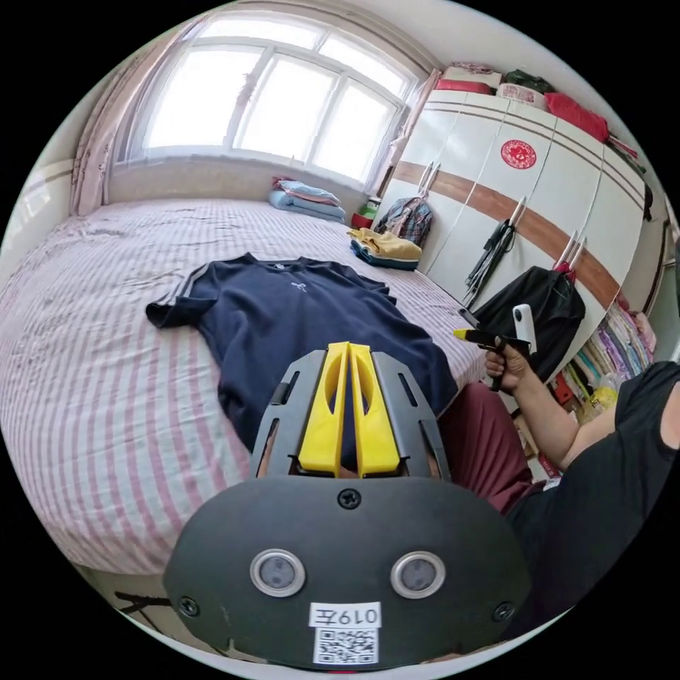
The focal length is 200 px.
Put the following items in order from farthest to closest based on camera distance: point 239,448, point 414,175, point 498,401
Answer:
point 414,175, point 498,401, point 239,448

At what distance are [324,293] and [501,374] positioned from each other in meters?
0.42

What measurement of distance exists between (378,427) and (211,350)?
0.967ft

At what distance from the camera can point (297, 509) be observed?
0.04 meters

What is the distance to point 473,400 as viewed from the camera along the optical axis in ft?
1.38

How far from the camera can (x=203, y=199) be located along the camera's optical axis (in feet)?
3.29

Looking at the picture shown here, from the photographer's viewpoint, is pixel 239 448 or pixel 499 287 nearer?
pixel 239 448

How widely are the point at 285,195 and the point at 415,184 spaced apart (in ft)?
3.95

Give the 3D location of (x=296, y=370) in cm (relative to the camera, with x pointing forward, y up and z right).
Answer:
(9.9, -1.2, -2.4)

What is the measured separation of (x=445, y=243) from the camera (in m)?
1.39

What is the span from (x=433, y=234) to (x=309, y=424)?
1.85 metres

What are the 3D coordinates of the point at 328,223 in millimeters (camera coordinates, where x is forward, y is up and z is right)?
(1197, 822, -104)

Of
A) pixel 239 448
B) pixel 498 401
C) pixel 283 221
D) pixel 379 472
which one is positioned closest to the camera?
pixel 379 472

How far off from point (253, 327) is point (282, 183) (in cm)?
161.2

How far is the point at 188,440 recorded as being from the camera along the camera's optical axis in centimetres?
16.9

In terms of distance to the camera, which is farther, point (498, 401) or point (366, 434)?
point (498, 401)

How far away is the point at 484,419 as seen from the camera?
14.74 inches

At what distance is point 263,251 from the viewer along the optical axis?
22.84 inches

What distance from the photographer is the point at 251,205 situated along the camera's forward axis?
1094mm

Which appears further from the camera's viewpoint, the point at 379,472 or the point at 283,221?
the point at 283,221

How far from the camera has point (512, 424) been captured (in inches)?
13.67

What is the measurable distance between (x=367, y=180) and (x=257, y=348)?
2628mm

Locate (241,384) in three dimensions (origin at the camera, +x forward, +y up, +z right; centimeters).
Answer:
(23.1, -5.0, -13.0)
